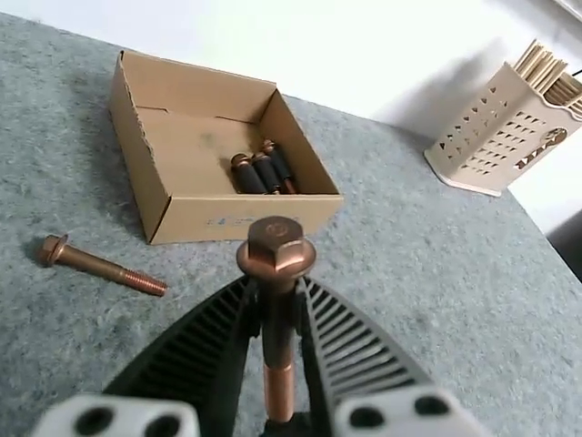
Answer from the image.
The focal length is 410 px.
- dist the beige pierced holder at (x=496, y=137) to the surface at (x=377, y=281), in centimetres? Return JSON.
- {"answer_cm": 29.6}
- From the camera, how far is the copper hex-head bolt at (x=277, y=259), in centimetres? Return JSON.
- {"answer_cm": 10.1}
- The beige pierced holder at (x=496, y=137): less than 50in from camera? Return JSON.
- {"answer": true}
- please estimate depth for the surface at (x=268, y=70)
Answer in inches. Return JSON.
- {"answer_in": 19.4}
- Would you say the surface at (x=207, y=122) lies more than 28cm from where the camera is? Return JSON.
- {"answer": true}
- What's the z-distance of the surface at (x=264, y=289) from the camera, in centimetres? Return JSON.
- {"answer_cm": 11.1}
